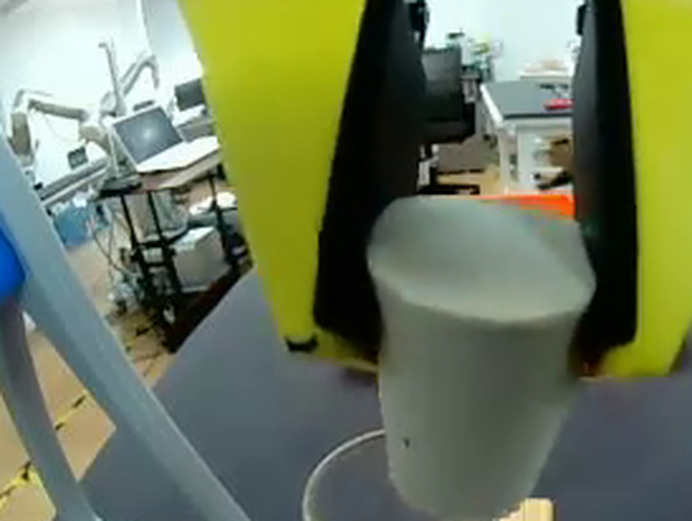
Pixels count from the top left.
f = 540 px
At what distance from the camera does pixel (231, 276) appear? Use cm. Approximately 266.4 centimetres.
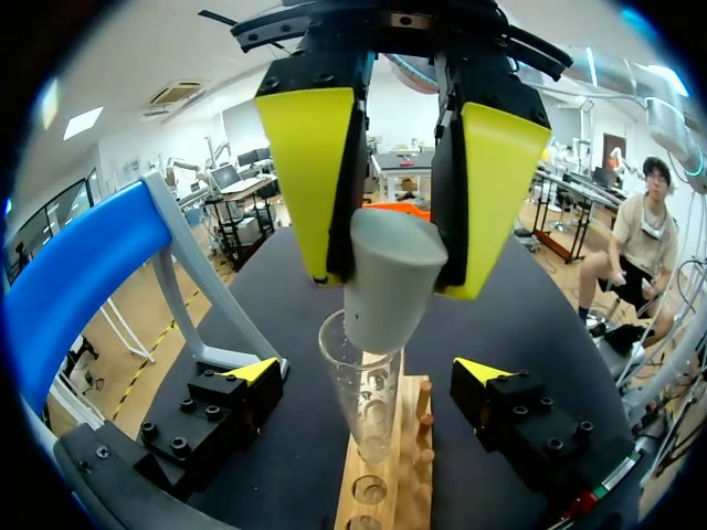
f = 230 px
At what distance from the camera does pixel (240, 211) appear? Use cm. Approximately 255.4 centimetres.
